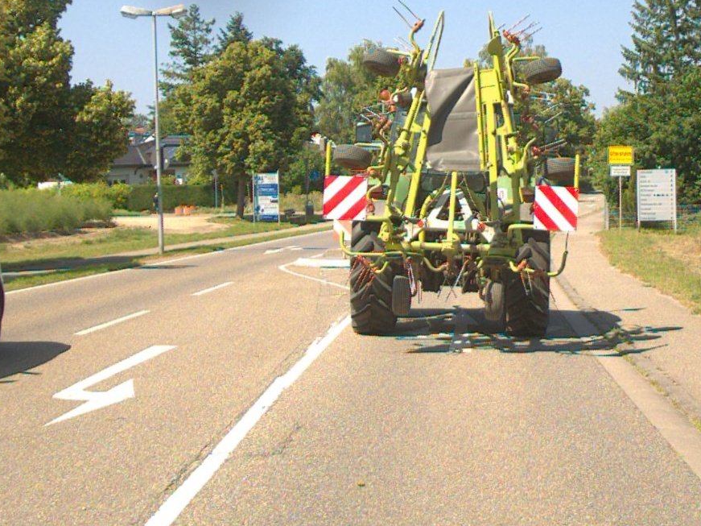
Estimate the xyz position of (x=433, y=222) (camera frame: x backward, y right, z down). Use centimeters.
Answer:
(-1304, 84, -39)

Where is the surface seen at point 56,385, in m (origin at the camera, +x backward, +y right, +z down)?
(-11.18, -2.46, 0.98)

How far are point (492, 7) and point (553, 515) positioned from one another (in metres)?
7.68

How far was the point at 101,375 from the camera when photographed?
38.4 ft

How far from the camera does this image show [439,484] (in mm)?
7198

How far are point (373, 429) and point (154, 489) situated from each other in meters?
2.17

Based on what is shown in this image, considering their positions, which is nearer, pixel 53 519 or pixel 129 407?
pixel 53 519

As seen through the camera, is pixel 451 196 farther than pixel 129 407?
Yes

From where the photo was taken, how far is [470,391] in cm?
1076

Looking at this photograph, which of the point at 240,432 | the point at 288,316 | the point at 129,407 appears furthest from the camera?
the point at 288,316

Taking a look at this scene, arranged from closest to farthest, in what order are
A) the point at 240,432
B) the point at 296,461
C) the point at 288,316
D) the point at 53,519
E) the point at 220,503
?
the point at 53,519, the point at 220,503, the point at 296,461, the point at 240,432, the point at 288,316

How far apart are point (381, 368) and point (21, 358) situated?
3.64 metres

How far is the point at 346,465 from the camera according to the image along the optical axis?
775 centimetres

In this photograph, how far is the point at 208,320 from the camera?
1705 cm

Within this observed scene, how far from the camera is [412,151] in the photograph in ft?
43.4

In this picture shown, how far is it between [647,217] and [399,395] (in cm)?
3810

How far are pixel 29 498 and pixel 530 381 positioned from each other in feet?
17.6

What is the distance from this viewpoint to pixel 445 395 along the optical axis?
10449 millimetres

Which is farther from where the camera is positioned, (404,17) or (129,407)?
(404,17)

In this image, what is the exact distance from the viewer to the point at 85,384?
11.2 m

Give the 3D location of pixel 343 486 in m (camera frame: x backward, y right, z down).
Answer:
(-7.15, -0.04, 1.16)

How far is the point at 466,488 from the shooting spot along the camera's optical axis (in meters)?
7.04

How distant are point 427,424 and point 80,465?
97.4 inches
